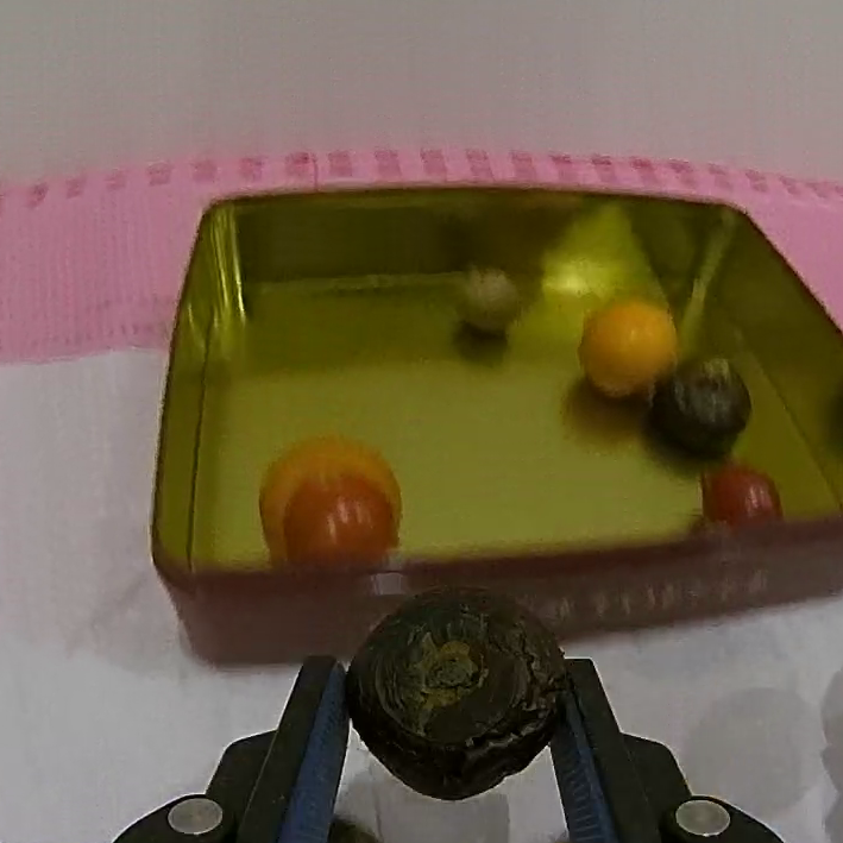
width of the dark wrinkled fruit at (457, 687)?
Options: 1.5 cm | 7.1 cm | 3.3 cm
Answer:
3.3 cm
